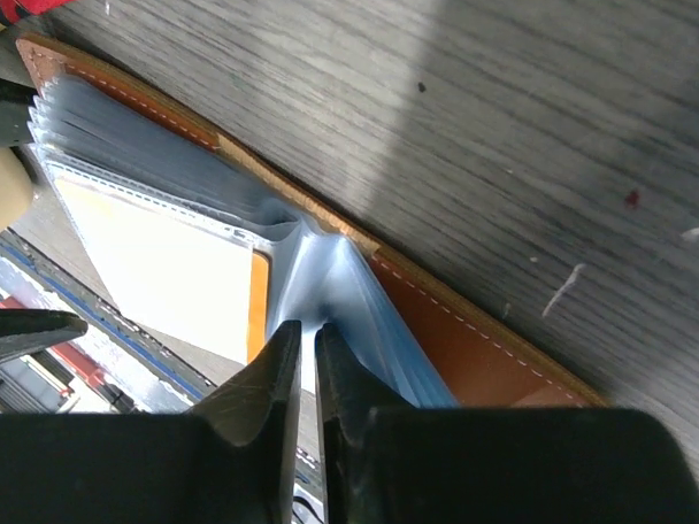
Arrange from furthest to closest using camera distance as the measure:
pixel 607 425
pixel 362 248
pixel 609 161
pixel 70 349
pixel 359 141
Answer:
pixel 70 349 > pixel 362 248 > pixel 359 141 > pixel 609 161 > pixel 607 425

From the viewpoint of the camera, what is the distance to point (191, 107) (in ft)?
0.362

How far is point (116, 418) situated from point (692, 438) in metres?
0.104

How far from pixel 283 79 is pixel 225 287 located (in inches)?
2.61

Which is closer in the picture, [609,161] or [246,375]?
[609,161]

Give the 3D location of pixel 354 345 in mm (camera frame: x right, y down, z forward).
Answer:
(1, 21, 127)

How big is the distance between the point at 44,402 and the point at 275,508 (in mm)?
4009

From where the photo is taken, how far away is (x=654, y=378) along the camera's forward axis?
90 millimetres

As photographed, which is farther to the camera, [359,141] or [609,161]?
[359,141]

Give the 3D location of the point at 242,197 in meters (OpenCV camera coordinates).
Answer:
(-0.024, -0.015, 0.112)

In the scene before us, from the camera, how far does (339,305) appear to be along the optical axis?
0.124 m

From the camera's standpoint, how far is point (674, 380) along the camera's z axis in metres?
0.088

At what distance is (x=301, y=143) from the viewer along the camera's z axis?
98 mm

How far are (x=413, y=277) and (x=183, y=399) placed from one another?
386 mm

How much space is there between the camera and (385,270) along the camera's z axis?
0.355ft

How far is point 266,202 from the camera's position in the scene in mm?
112

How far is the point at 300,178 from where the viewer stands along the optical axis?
4.18 inches

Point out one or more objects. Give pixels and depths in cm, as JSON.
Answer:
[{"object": "open card holder", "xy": [478, 352], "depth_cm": 10.8}]
